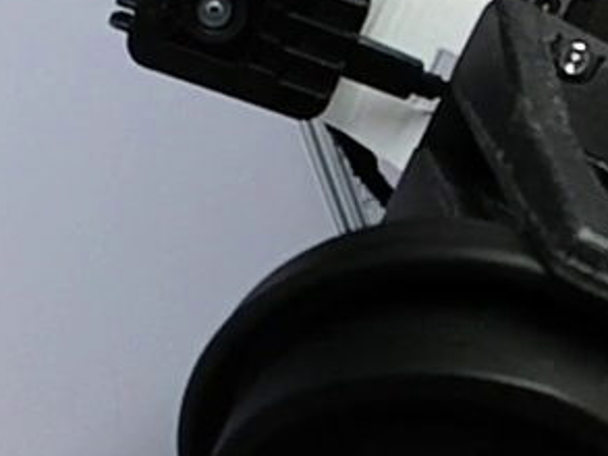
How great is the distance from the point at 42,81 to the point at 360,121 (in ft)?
1.669

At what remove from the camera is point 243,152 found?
770mm

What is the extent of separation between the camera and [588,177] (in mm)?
87

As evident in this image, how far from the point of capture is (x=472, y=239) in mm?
81

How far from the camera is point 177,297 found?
0.681 meters

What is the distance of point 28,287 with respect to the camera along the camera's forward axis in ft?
1.876

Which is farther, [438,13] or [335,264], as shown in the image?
[438,13]

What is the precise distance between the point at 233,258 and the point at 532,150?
65.7 centimetres

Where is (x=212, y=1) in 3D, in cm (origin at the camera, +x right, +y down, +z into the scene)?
(-2.1, -4.9, 14.7)

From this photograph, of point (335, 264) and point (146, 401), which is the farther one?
point (146, 401)

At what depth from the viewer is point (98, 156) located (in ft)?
2.090

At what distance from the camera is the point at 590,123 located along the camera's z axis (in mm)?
122

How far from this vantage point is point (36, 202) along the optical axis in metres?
0.587

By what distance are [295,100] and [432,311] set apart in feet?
0.297

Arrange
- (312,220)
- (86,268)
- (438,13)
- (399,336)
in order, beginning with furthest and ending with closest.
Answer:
(312,220) → (86,268) → (438,13) → (399,336)

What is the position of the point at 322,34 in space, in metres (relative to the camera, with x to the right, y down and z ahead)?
(0.003, -0.043, 0.152)

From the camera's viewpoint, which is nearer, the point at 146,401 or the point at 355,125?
the point at 355,125

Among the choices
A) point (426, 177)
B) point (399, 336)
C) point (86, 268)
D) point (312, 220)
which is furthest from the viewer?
point (312, 220)

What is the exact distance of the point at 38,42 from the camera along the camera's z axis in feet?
1.969

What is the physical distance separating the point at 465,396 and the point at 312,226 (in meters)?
0.758

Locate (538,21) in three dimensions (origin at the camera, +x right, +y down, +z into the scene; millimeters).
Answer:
(45, -41, 127)

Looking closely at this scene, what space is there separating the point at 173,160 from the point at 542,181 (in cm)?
63.7

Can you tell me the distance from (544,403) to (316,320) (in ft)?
0.101
